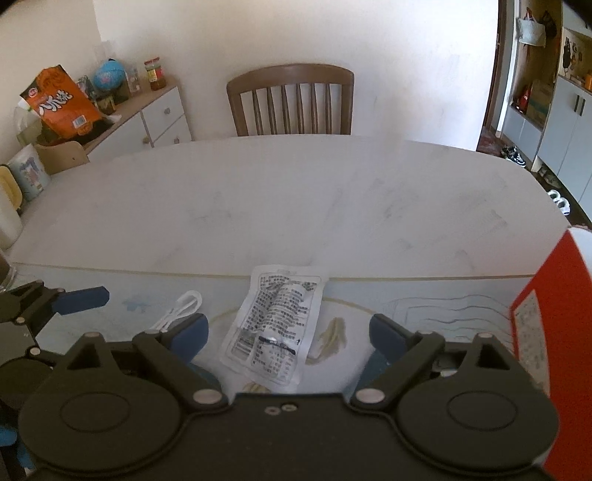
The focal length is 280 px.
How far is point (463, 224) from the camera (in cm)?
28.1
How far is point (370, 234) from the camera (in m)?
0.282
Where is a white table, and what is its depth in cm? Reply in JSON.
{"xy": [296, 204], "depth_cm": 32.1}
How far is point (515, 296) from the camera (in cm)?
21.0
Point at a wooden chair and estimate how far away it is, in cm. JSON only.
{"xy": [291, 75], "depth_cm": 82.6}
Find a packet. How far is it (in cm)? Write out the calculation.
Pixel: (276, 326)
Opposite edges: (237, 312), (313, 336)
Size in the image = √((313 - 237)² + (336 - 312)²) = 80 px
Actual size ≈ 6.2 cm
Distance from the camera = focal length · actual size / size in the image = 280 · 6.2 / 80 = 21.7 cm
